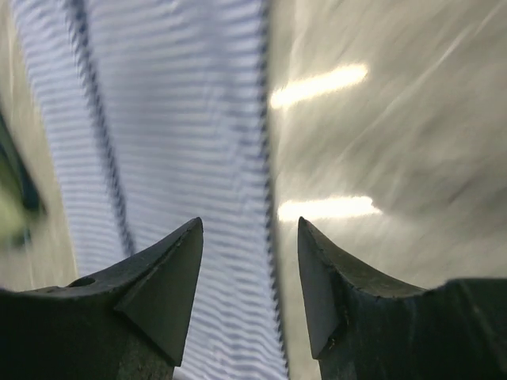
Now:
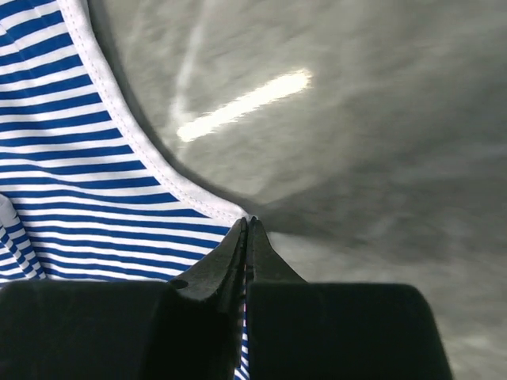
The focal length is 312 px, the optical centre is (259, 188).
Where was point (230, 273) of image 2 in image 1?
on the gripper
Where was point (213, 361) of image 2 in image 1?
on the gripper
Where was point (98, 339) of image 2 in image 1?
on the gripper
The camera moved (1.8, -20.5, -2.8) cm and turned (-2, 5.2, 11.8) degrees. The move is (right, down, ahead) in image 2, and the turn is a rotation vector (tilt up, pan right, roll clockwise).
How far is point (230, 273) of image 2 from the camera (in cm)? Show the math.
Match in image 1: it moves with the camera, so can't triangulate
Depth: about 8.5 cm
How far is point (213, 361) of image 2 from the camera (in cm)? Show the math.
Match in image 1: it moves with the camera, so can't triangulate
Depth: about 6.2 cm
